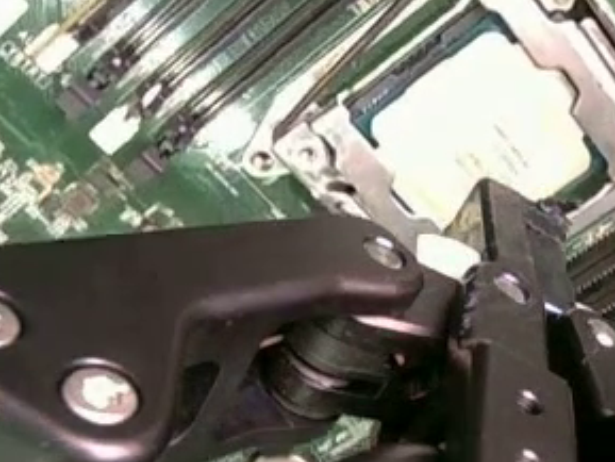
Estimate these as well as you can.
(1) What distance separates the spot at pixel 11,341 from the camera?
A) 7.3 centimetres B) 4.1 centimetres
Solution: A)
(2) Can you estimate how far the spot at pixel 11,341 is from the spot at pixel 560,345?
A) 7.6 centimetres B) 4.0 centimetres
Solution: A)
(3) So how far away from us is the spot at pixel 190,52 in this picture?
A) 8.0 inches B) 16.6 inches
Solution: A)
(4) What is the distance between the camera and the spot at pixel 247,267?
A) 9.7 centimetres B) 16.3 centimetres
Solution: A)
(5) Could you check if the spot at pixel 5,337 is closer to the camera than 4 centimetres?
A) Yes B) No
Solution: B)
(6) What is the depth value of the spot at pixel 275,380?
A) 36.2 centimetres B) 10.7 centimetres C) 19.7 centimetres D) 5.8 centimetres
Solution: B)
